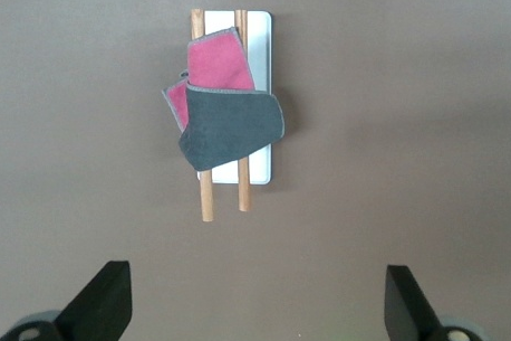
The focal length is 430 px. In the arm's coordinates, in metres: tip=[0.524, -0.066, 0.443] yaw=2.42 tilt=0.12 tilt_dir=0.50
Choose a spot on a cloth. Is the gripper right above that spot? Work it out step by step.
Cloth: at (222, 109)
Going straight down, the gripper lands at: (292, 106)
Gap right in the image ≈ -0.073 m
Gap up in the image ≈ 0.018 m
Image right, in the arm's axes = (cos(yaw), sin(yaw)) = (cos(2.42), sin(2.42)) = (-0.751, 0.661)
Image up, in the arm's axes = (-sin(yaw), cos(yaw)) = (-0.661, -0.751)
Move = gap right × image right + gap up × image up = -0.073 × (-0.751, 0.661) + 0.018 × (-0.661, -0.751) = (0.043, -0.062) m
New position = tip + move = (0.524, -0.066) + (0.043, -0.062) = (0.567, -0.128) m
Distance to move = √(0.043² + (-0.062)²) = 0.075 m
Lined up (within 0.02 m)? 0.075 ≥ 0.02, so no
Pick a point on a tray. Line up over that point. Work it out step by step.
Tray: at (259, 38)
Going straight down, the gripper lands at: (292, 106)
Gap right in the image ≈ -0.042 m
Gap up in the image ≈ 0.093 m
Image right, in the arm's axes = (cos(yaw), sin(yaw)) = (cos(2.42), sin(2.42)) = (-0.751, 0.661)
Image up, in the arm's axes = (-sin(yaw), cos(yaw)) = (-0.661, -0.751)
Move = gap right × image right + gap up × image up = -0.042 × (-0.751, 0.661) + 0.093 × (-0.661, -0.751) = (-0.030, -0.098) m
New position = tip + move = (0.524, -0.066) + (-0.030, -0.098) = (0.494, -0.164) m
Distance to move = √((-0.030)² + (-0.098)²) = 0.102 m
Lined up to begin with (within 0.02 m)? 0.102 ≥ 0.02, so no
